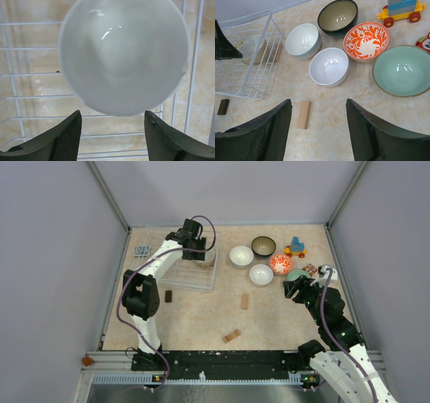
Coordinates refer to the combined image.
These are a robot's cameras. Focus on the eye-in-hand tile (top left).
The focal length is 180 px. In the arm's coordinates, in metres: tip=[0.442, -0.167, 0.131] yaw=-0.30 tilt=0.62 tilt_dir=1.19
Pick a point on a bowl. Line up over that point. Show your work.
Bowl: at (122, 51)
Spot straight below the gripper: (111, 103)
Offset right in the image ≈ 0.018 m
Offset up in the image ≈ 0.051 m
Image right, in the arm's axes = (cos(yaw), sin(yaw)) = (cos(-0.30), sin(-0.30)) = (0.955, -0.296)
Image up, in the arm's axes = (-sin(yaw), cos(yaw)) = (0.296, 0.955)
Move = offset right × image right + offset up × image up = 0.018 × (0.955, -0.296) + 0.051 × (0.296, 0.955) = (0.032, 0.043) m
New position = tip + move = (0.442, -0.167) + (0.032, 0.043) = (0.474, -0.124) m
Distance to move = √(0.032² + 0.043²) = 0.054 m
Lined up before the move (within 0.02 m)? 0.054 ≥ 0.02, so no
